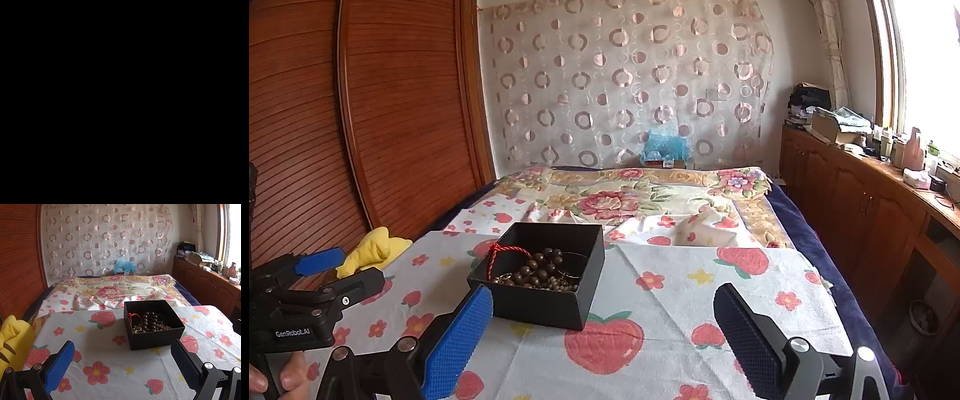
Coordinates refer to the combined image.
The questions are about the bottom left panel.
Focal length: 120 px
Tell me the distance between the spot at pixel [155, 344] and the spot at pixel [75, 224]. Measure in cm.

212.9cm

Looking at this photo, what's the depth of the black open box at [153, 336] (cm)?

24.1cm

From the camera's point of view, is the floral bedspread at [115, 291] more than 200cm away? True or false?

False

Pick the farther one: the spot at pixel [75, 224] or the strawberry-print cloth at [123, 379].

The spot at pixel [75, 224]

